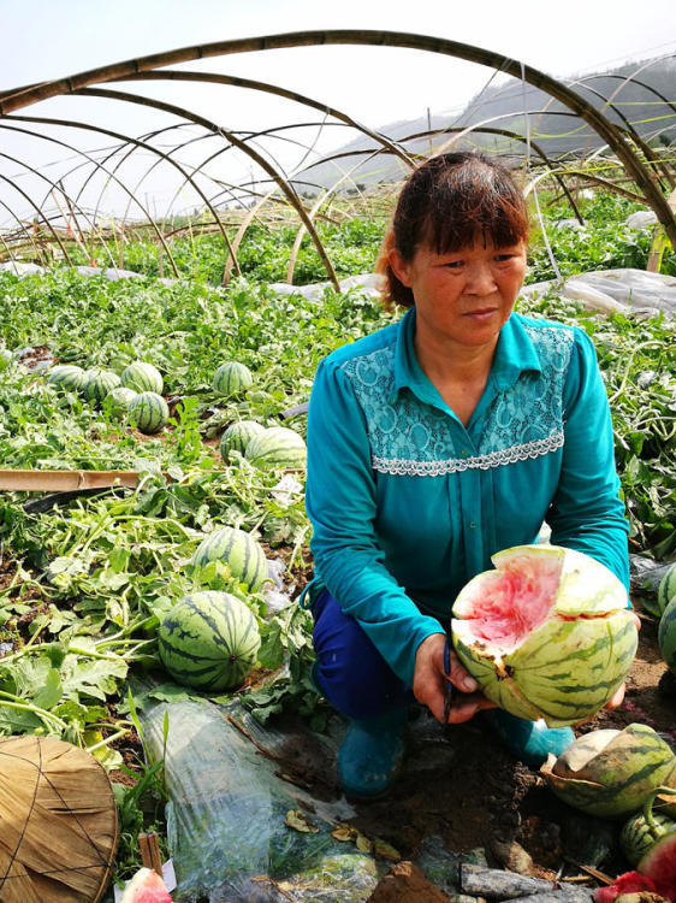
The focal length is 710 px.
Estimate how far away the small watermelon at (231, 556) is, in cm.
271.5
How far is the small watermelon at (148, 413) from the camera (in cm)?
482.4
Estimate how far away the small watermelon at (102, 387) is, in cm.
525.4
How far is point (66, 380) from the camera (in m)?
5.57
